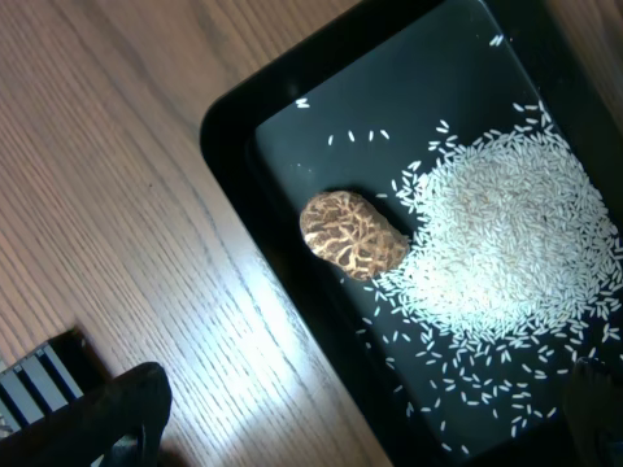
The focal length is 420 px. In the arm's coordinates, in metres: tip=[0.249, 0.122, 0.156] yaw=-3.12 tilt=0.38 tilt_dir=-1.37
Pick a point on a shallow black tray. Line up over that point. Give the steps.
Shallow black tray: at (274, 162)
Spot straight below the gripper: (384, 271)
Gap right in the image ~ -0.069 m
Gap up in the image ~ 0.062 m
Image right, in the arm's axes = (cos(yaw), sin(yaw)) = (cos(-3.12), sin(-3.12)) = (-1.000, -0.022)
Image up, in the arm's axes = (-sin(yaw), cos(yaw)) = (0.022, -1.000)
Move = gap right * image right + gap up * image up = -0.069 * (-1.000, -0.022) + 0.062 * (0.022, -1.000) = (0.070, -0.060) m
New position = tip + move = (0.249, 0.122) + (0.070, -0.060) = (0.319, 0.062) m
Distance to move = sqrt(0.070**2 + (-0.060)**2) = 0.092 m
Lined up already (within 0.02 m)? 0.092 >= 0.02, so no
